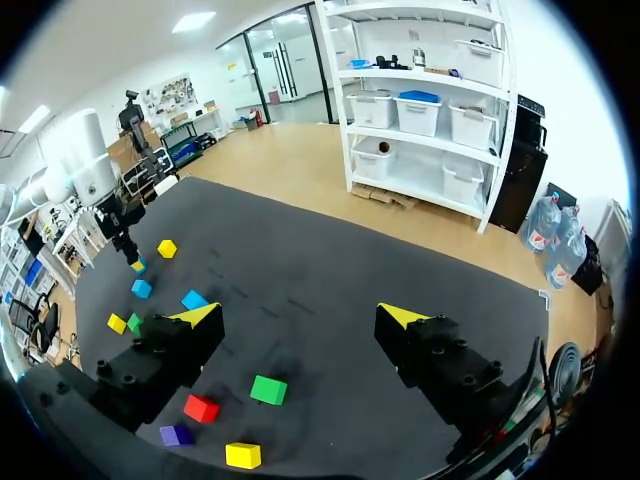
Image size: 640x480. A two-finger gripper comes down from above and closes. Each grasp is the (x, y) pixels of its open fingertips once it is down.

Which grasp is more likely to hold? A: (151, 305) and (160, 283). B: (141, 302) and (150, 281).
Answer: B

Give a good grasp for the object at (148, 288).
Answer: [[139, 305], [147, 279]]

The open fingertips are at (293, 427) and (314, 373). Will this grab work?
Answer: No

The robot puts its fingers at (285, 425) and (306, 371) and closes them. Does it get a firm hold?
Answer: No

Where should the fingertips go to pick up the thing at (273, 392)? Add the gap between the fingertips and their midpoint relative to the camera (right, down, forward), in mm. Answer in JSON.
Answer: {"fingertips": [[265, 417], [280, 364]], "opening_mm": 75, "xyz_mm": [-40, 188, 196]}

